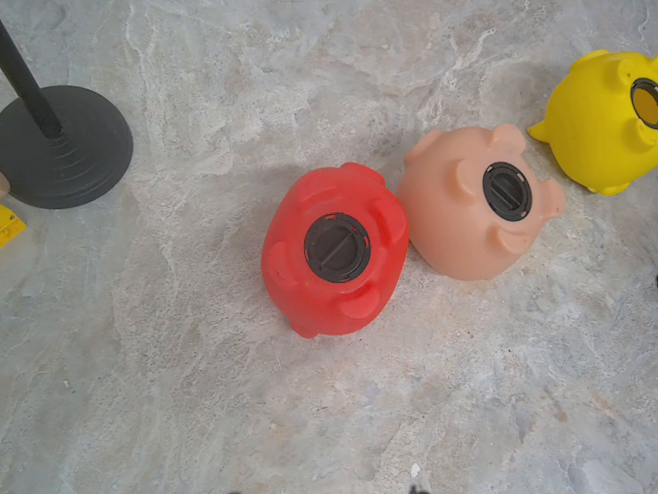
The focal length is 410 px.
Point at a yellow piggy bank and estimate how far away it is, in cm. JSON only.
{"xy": [613, 125], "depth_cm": 37.0}
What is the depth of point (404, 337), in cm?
34.5
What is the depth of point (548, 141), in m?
0.431
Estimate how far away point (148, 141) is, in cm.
37.4
